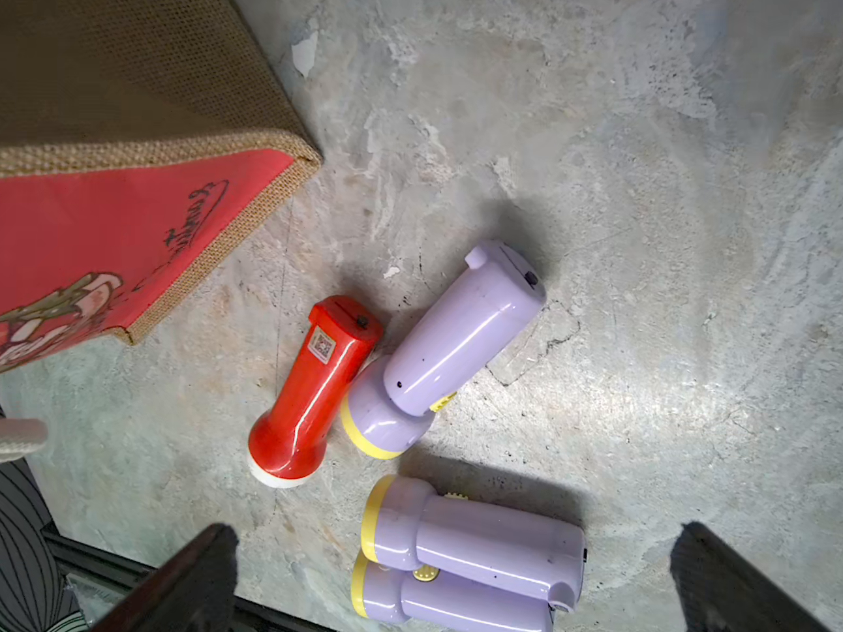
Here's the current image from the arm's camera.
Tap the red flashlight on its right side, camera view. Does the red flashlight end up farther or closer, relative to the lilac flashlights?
farther
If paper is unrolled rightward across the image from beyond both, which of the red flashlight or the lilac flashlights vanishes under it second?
the lilac flashlights
